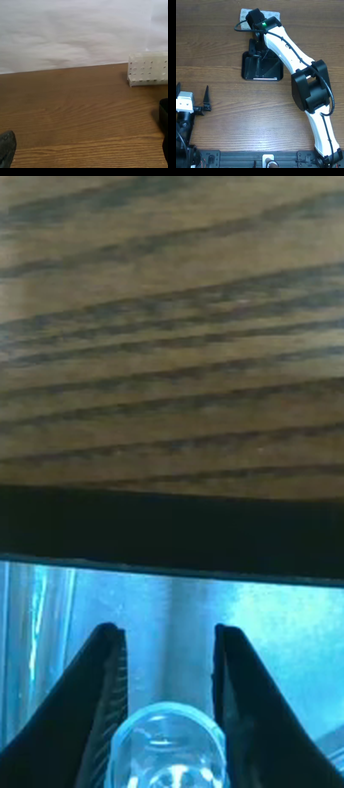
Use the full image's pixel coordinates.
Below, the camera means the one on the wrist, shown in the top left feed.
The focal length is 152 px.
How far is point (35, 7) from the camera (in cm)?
51.9
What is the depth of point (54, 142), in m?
0.308
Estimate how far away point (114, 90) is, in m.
0.467
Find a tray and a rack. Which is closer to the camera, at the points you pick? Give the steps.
Tray: pixel (166, 116), depth ≈ 30.1 cm
Rack: pixel (157, 70), depth ≈ 46.5 cm
Compare the depths: 30.1 < 46.5
Answer: tray
